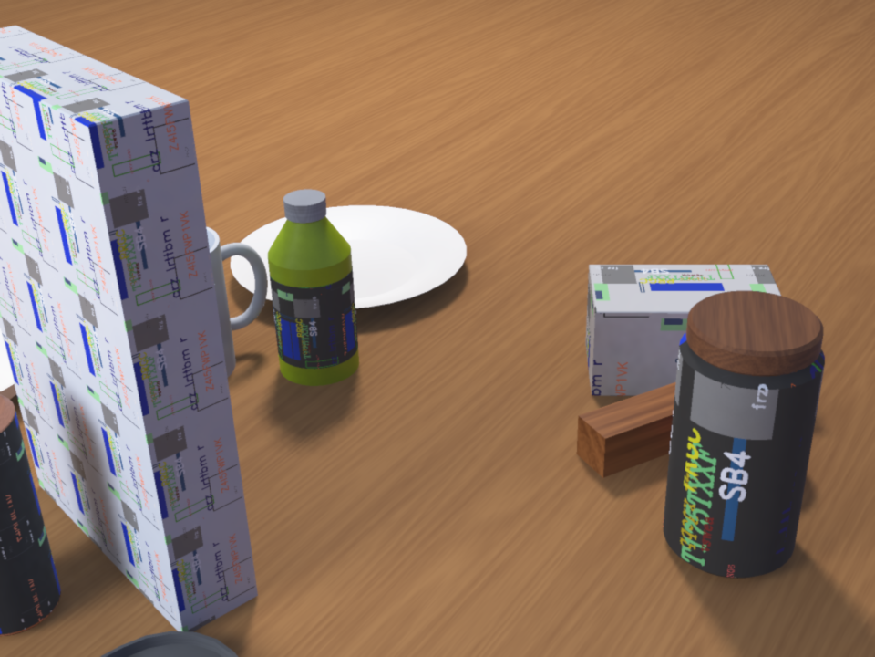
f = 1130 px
Along its longest axis, how long is the jar seen at (742, 432)? It comes to about 163 mm.
Along its longest axis, how long is the bottle seen at (313, 294)? It comes to about 146 mm.
how wide would u say the jar seen at (742, 432) is Around 75 mm across.
I'm curious how wide the bottle seen at (313, 294) is. Somewhere near 59 mm.
